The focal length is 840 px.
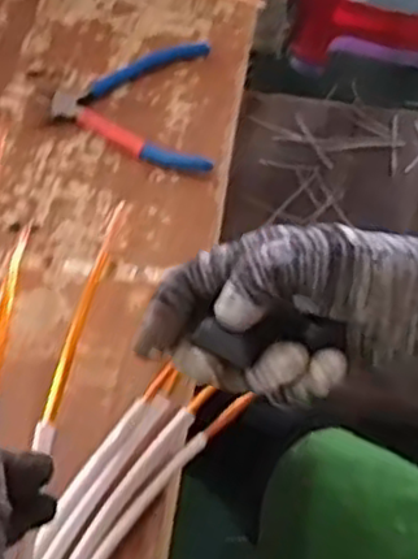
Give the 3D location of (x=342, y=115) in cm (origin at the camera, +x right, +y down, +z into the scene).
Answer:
(23.5, -29.1, 145.5)

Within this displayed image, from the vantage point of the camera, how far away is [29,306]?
1.787ft

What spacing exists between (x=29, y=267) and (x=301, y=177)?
873 millimetres

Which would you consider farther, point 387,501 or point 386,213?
point 386,213

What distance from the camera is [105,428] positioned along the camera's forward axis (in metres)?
0.505

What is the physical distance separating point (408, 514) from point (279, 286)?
388 mm

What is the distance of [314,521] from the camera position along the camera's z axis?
709mm

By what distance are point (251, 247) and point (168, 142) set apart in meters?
0.262

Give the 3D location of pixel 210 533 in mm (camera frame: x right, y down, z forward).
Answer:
(4, 343, 1178)

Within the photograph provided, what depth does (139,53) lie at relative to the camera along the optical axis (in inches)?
26.85

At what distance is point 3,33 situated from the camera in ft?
2.236

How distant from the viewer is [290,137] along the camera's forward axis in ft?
4.647

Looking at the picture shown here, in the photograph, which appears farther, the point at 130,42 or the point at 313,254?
the point at 130,42

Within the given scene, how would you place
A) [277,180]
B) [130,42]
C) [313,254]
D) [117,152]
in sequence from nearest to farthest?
[313,254] < [117,152] < [130,42] < [277,180]

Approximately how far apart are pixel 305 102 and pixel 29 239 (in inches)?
38.10

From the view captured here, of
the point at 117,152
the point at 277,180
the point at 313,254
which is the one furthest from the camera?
the point at 277,180

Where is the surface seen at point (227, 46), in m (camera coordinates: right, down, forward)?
(0.016, -0.196, 0.691)

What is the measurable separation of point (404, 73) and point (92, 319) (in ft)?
4.195

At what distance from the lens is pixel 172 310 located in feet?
1.272

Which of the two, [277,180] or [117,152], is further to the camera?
[277,180]

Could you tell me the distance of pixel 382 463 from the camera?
73.8 centimetres

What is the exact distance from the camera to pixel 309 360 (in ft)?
1.247

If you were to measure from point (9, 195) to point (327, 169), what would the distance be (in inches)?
34.16
